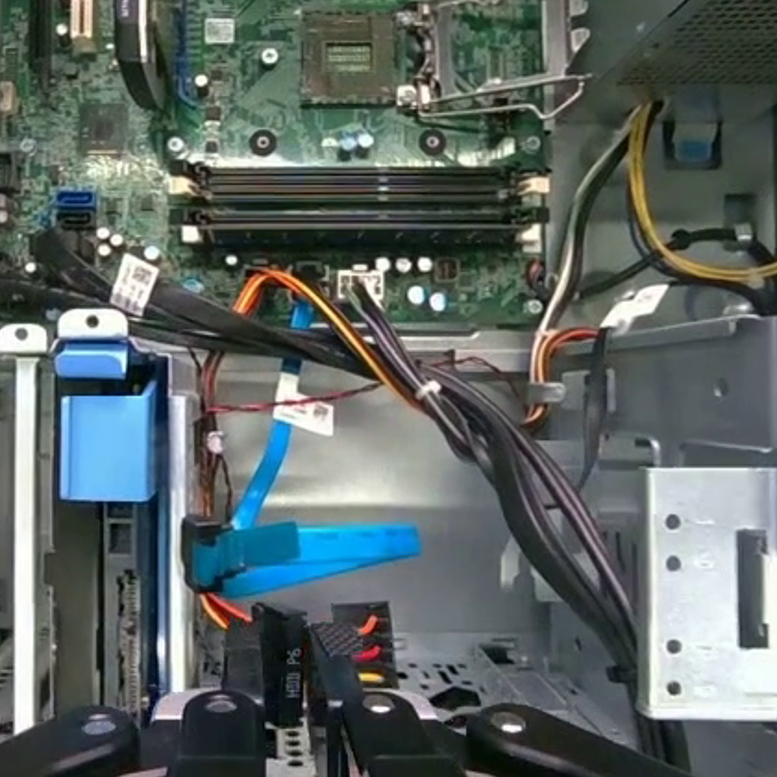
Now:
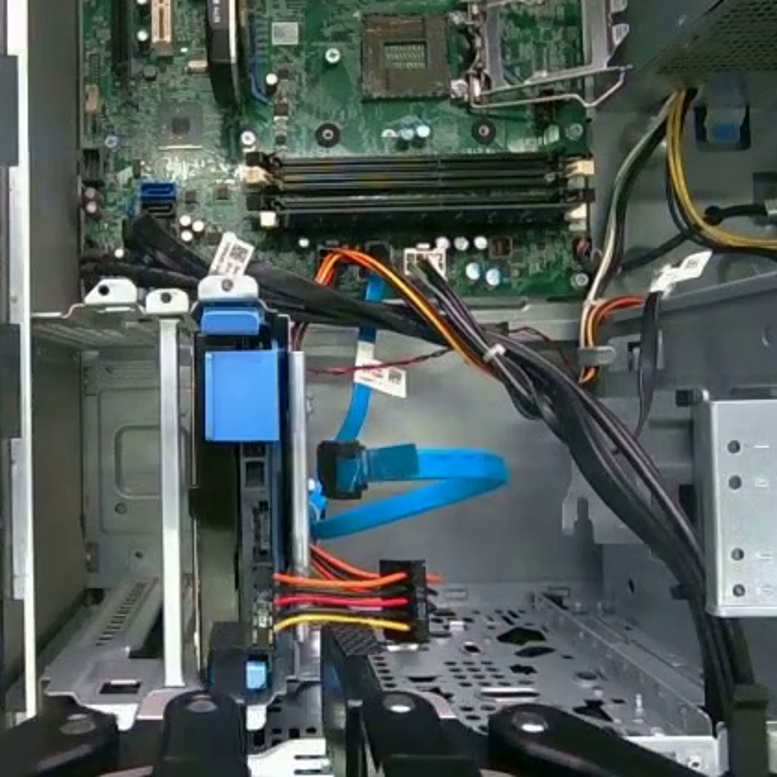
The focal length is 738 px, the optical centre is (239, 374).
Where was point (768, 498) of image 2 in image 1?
[711, 582]
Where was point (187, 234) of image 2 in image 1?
[105, 248]
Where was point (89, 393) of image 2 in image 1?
[0, 417]
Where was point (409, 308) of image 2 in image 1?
[337, 337]
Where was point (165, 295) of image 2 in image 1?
[21, 331]
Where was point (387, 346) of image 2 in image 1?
[318, 376]
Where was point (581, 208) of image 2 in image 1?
[534, 229]
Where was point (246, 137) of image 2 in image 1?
[174, 143]
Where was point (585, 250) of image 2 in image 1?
[538, 275]
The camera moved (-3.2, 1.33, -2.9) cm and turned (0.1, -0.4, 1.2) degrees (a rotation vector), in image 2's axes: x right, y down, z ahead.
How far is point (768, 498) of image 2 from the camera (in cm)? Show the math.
Same point in image 1: (711, 582)
Lens distortion: too large to triangulate
Depth by eye ≈ 20.3 cm
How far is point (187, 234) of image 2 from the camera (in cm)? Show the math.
Same point in image 1: (105, 248)
Lens distortion: small
Without the rotation = (105, 248) rotated by (-0.1, 0.4, -1.2) degrees = (108, 252)
Disparity in x = 108 − 187 = -79 px
Pixels from centre = 108 − 239 = -131 px
Depth = (focal length × move right − pixels from centre × move ahead) / disparity = (738 × (-3.2) − (-131) × (-2.9)) / (-79) = (-2361.6 − 379.9) / (-79) = -2741.5 / (-79) = 34.7 cm
